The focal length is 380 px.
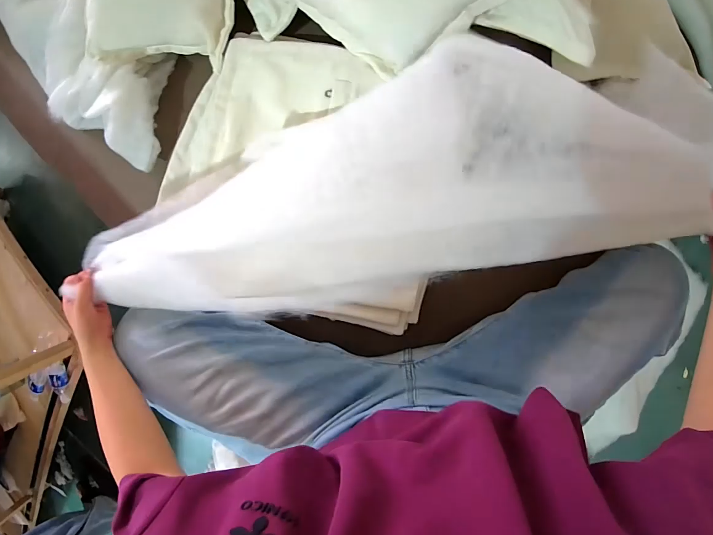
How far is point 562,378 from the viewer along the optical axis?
17.16 inches

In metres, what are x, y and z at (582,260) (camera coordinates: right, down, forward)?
(0.348, -0.013, 0.508)

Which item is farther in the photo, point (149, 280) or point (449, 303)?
point (449, 303)

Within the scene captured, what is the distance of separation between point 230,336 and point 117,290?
0.175 metres

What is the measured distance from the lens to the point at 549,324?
18.65 inches

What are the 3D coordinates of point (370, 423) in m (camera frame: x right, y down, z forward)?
(0.017, 0.175, 0.401)

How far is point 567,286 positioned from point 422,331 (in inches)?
9.17

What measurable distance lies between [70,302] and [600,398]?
767 millimetres

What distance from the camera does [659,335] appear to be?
403 millimetres

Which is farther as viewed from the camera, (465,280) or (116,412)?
(465,280)

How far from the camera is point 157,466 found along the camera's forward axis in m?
0.366

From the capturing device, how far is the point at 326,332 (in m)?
0.569

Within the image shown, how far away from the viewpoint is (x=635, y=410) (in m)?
0.851

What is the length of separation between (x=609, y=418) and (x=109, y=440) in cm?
123.1

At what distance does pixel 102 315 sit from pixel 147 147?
0.270m

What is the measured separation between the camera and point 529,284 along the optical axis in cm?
53.4

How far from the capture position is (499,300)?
542 millimetres

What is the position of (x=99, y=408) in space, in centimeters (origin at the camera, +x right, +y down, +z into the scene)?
(-33.1, 18.0, 38.0)

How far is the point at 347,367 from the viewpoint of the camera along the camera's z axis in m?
0.508

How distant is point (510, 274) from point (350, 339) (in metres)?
0.259
